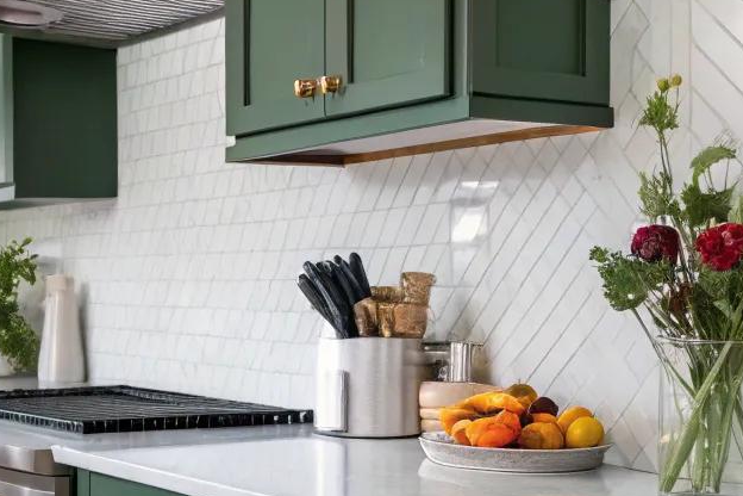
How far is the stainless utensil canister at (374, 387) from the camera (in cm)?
248.2
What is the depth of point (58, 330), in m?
4.062
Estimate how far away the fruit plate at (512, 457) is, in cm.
202.3
